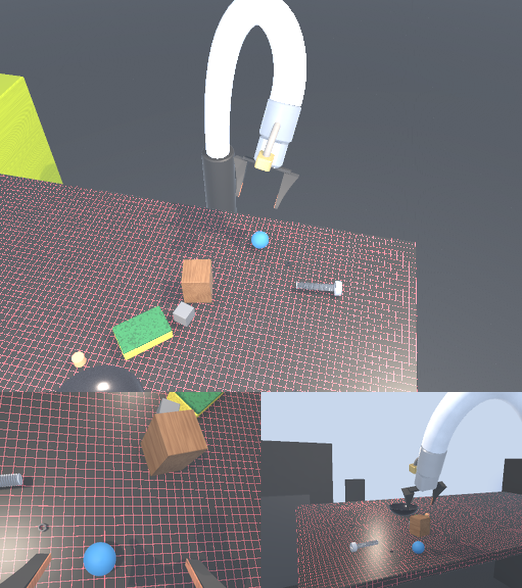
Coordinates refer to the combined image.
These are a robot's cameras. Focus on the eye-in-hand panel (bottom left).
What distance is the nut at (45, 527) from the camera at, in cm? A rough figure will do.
23 cm
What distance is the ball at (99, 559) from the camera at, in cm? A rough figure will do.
20 cm
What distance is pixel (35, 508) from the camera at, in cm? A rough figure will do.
24 cm
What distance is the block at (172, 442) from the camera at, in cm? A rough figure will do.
22 cm
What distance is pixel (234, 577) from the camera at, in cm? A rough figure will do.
27 cm
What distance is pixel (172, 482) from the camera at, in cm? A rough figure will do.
29 cm
